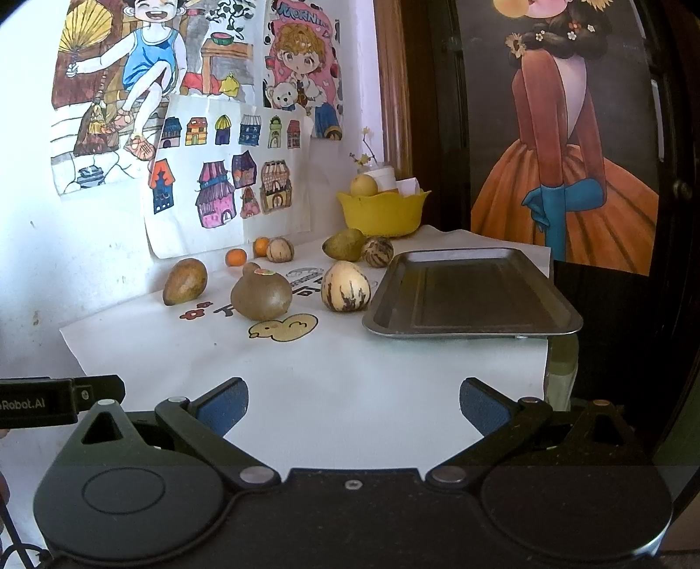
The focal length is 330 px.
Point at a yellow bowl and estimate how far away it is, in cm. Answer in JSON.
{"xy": [387, 214], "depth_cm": 65.0}
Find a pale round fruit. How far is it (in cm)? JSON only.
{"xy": [346, 291], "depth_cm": 33.1}
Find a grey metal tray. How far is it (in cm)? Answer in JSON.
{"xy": [470, 293], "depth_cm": 37.4}
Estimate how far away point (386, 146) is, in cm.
76.9
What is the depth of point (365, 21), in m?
0.659
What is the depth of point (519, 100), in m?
0.714
